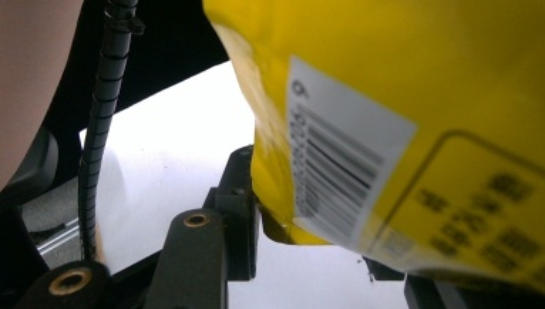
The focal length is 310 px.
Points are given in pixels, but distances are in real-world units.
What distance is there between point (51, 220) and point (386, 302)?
133.4 cm

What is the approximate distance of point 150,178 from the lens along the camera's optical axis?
286 mm

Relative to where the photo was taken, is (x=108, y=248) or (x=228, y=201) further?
(x=108, y=248)

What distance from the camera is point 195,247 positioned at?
0.218ft

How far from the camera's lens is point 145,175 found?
0.950 feet

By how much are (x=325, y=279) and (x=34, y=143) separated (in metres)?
0.25

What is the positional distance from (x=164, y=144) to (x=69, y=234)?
3.394 ft

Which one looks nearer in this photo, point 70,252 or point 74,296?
point 74,296

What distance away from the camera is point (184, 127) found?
326mm

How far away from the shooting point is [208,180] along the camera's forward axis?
0.27 metres

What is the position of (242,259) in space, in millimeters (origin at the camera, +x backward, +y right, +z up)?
(-82, -8, -28)

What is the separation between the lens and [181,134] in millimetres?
319

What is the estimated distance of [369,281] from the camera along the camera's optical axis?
7.37 inches

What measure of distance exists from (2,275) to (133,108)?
7.99 inches

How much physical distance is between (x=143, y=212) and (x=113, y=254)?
3.8cm

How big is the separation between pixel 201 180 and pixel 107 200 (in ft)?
0.29

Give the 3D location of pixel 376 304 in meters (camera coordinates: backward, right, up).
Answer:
(-0.178, 0.061, -0.087)

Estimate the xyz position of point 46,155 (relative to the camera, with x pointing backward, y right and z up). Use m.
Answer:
(-0.246, -0.179, -0.001)

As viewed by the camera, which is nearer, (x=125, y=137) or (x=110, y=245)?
(x=110, y=245)

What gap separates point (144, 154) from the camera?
31.1 centimetres

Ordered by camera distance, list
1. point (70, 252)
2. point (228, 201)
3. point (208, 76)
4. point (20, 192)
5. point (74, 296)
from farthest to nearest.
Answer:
point (70, 252) → point (208, 76) → point (20, 192) → point (228, 201) → point (74, 296)

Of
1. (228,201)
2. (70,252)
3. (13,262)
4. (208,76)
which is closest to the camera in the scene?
(228,201)

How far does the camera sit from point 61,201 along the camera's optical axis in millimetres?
1211
